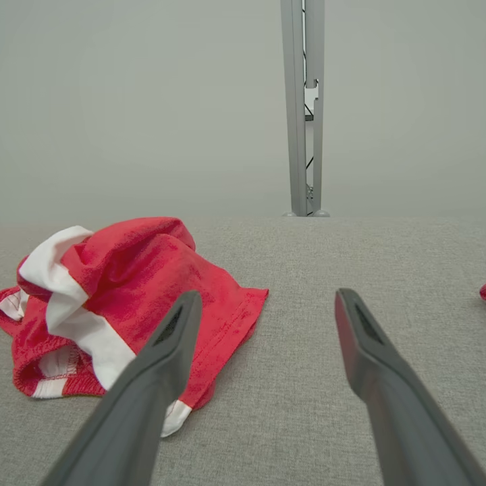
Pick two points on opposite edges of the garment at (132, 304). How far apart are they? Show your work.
True size: about 15.2 cm
Edge pixels: (60, 396), (189, 233)
Size in pixels = sqrt((189 - 60)^2 + (396 - 233)^2) = 208 px
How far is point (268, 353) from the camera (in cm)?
25.1
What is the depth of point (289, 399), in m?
0.219
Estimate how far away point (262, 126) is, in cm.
68.4
